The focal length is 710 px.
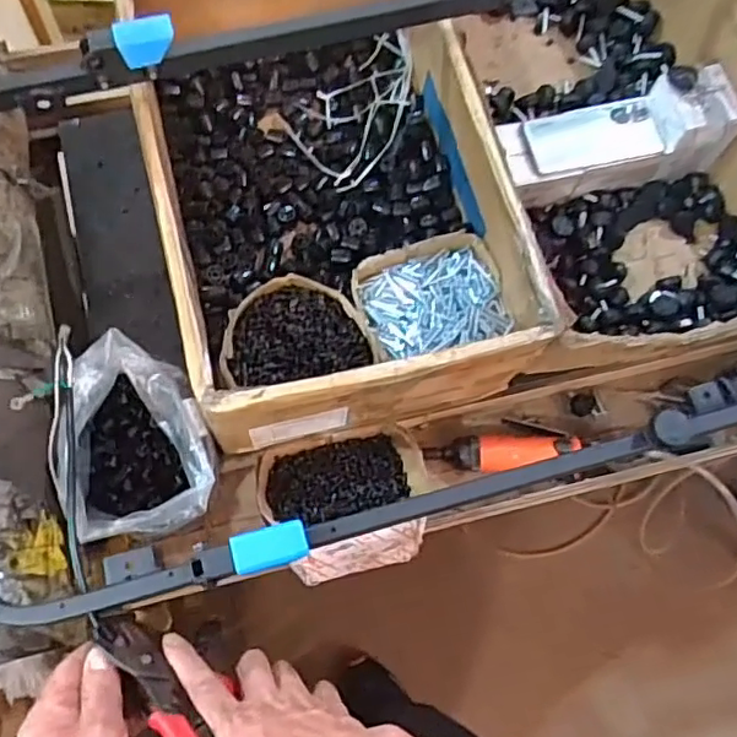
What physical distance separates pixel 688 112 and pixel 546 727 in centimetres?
120.2

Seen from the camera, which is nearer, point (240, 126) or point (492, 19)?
point (240, 126)

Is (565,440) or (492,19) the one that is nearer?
(565,440)

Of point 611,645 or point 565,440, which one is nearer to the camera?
point 565,440

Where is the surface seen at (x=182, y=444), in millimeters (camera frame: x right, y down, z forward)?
(-179, 72, 669)

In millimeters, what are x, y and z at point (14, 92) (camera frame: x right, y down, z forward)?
(-335, -261, 653)

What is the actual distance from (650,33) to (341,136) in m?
0.455

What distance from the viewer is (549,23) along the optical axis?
3.356ft

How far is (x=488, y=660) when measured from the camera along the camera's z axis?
154.1 cm

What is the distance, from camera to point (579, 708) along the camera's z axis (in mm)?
1425

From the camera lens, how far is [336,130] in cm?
89.4

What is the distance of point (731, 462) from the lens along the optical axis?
1692 mm

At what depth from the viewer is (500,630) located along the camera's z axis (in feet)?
5.017

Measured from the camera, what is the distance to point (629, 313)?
0.867 meters

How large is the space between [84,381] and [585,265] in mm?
595

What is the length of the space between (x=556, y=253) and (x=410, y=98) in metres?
0.267

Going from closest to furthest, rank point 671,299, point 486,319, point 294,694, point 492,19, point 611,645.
point 294,694 → point 486,319 → point 671,299 → point 492,19 → point 611,645

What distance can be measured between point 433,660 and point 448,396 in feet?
3.390

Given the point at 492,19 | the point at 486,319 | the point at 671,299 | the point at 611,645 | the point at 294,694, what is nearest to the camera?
the point at 294,694

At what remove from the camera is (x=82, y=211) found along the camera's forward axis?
900 mm

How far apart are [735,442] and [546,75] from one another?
0.539 m

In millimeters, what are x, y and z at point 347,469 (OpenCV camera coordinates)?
(-25, 110, 782)

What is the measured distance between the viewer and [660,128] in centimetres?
89.1
